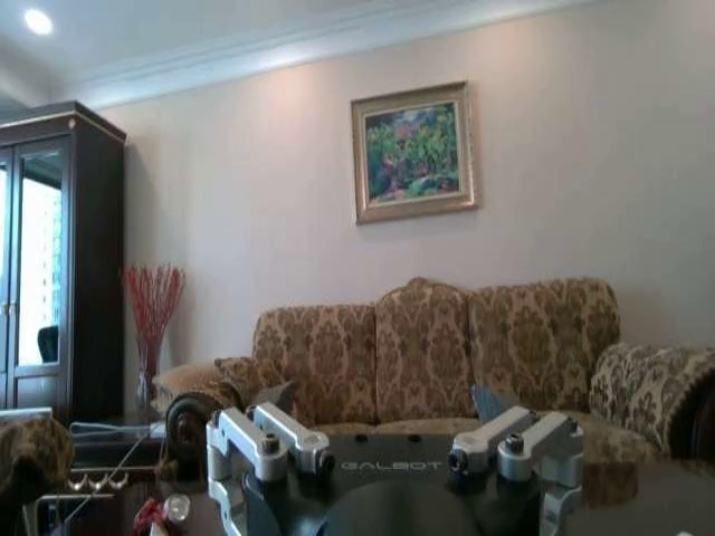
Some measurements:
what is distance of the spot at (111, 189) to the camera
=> 257 cm.
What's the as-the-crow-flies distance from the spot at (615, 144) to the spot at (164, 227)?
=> 303 cm.
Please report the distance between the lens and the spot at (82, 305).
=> 229 cm.
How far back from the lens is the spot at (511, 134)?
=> 229 cm.
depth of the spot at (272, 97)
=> 259 cm.
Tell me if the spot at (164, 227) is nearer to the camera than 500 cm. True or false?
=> True.
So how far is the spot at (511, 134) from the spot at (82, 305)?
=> 286 cm.
